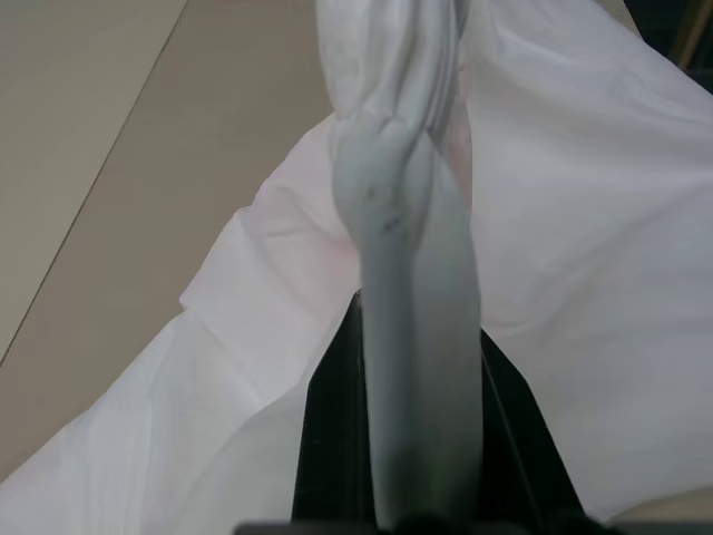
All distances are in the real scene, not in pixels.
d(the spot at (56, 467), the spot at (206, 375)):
0.080 m
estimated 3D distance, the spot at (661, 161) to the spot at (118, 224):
0.302 m
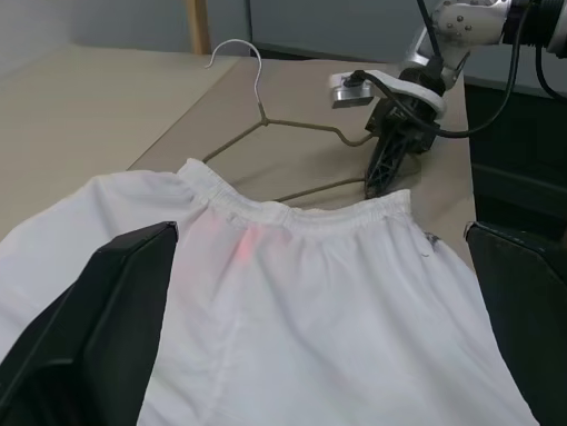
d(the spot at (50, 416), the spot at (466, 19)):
0.426 m
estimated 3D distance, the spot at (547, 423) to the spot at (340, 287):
0.265 m
